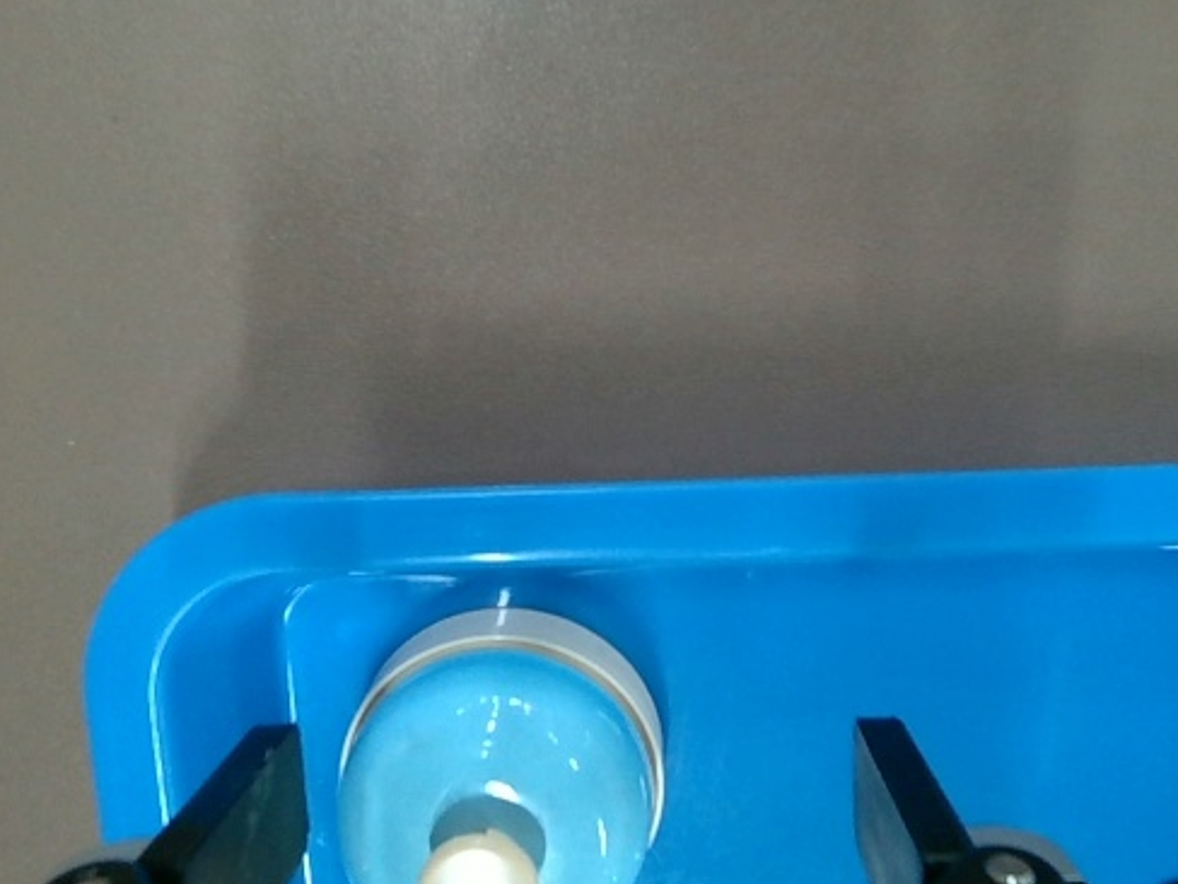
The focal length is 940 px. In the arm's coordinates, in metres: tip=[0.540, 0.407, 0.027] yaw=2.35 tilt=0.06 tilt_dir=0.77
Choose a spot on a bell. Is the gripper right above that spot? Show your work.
Bell: pixel (498, 783)
Where the gripper would land: (578, 737)
Error right in the image ~ -0.013 m
Error up in the image ~ -0.004 m
Image right, in the arm's axes = (cos(yaw), sin(yaw)) = (cos(2.35), sin(2.35)) = (-0.703, 0.711)
Image up, in the arm's axes = (-sin(yaw), cos(yaw)) = (-0.711, -0.703)
Move = error right * image right + error up * image up = -0.013 * (-0.703, 0.711) + (-0.004) * (-0.711, -0.703) = (0.012, -0.006) m
New position = tip + move = (0.540, 0.407) + (0.012, -0.006) = (0.552, 0.401) m
Distance to move = sqrt(0.012**2 + (-0.006)**2) = 0.013 m
Lined up (within 0.02 m)? 0.013 < 0.02, so yes
